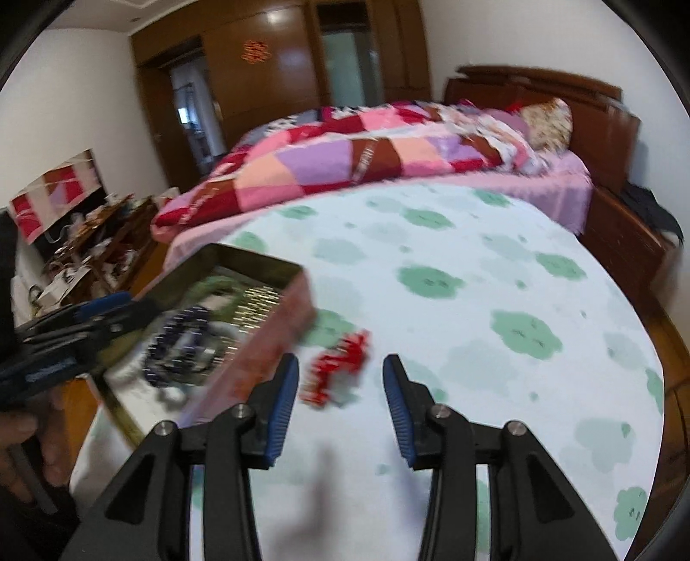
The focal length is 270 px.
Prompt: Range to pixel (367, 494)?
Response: The depth is 124 mm.

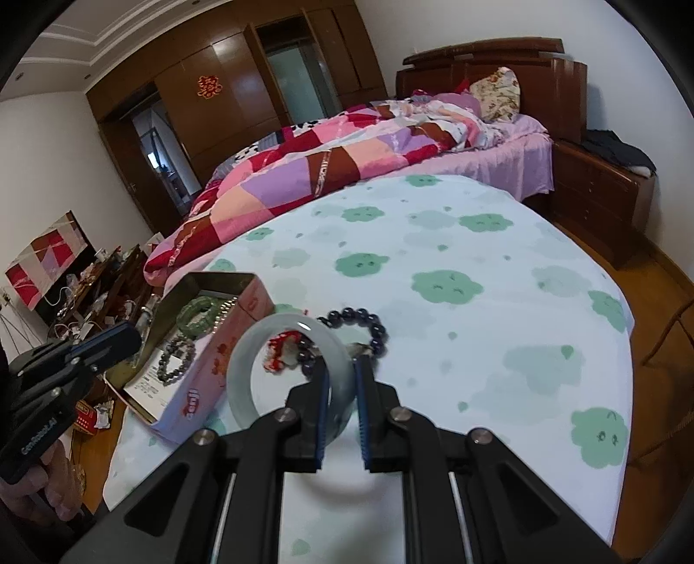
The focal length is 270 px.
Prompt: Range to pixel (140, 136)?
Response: The depth is 2738 mm.

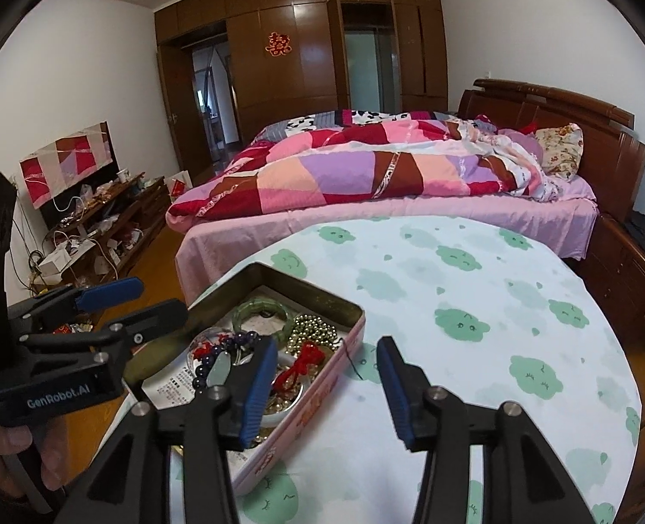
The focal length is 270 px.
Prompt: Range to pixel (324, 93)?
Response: The depth is 2708 mm.

